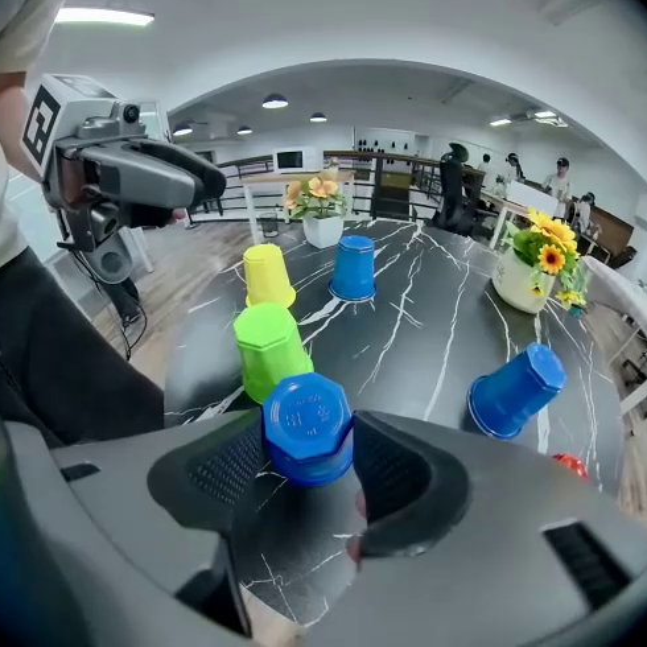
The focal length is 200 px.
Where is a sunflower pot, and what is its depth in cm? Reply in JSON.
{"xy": [324, 233], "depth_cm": 39.9}
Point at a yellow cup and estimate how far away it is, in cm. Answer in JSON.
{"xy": [266, 272], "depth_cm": 24.8}
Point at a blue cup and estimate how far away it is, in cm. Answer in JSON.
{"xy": [350, 284], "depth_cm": 27.5}
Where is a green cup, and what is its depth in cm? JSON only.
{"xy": [271, 350], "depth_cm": 13.8}
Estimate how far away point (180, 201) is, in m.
0.111
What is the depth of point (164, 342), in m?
1.213
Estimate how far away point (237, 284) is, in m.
0.338
